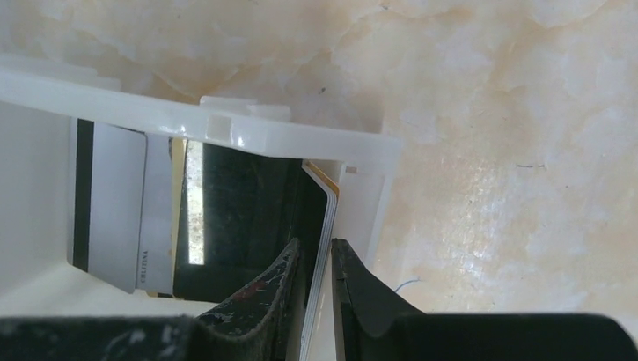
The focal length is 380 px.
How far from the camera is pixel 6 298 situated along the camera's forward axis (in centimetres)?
18.0

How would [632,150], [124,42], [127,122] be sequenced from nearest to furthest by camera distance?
[127,122]
[632,150]
[124,42]

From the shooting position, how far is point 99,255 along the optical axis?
19.8cm

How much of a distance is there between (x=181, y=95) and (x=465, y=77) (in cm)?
13.8

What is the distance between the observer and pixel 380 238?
0.193m

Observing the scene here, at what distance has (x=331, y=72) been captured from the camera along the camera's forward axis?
182 mm

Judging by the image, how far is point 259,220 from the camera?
0.176 meters

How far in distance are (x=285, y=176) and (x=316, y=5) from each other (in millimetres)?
81

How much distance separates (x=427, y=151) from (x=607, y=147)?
0.082m

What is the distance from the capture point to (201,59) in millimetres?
190

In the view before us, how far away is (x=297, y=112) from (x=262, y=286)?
11.1 centimetres

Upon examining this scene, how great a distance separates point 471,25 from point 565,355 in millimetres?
169

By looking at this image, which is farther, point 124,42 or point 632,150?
point 124,42

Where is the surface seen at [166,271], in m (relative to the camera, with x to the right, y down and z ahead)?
(-0.078, 0.047, 0.195)

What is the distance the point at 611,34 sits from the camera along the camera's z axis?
0.532 feet

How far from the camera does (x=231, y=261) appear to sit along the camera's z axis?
0.182 metres

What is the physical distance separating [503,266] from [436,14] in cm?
12.5

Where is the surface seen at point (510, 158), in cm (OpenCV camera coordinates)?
(9.1, -1.1, 17.7)

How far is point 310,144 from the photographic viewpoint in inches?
5.17

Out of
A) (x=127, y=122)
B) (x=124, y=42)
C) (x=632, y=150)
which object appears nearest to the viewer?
(x=127, y=122)

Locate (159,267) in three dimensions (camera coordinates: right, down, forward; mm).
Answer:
(-82, 45, 195)

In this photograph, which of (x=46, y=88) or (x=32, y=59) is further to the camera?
(x=32, y=59)

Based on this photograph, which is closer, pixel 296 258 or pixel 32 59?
pixel 296 258
